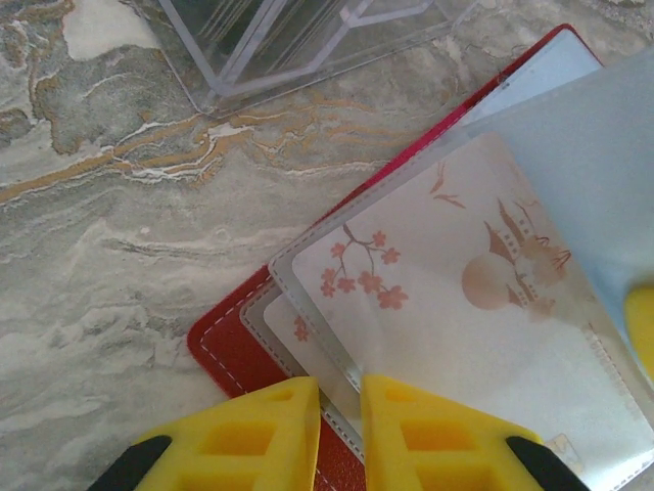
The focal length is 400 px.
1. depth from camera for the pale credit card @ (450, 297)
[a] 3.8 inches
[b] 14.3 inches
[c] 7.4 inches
a
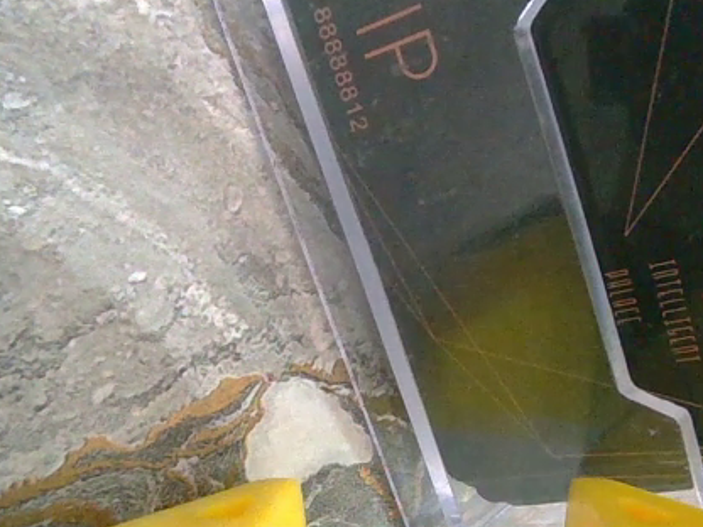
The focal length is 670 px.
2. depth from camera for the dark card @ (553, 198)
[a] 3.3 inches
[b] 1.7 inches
a
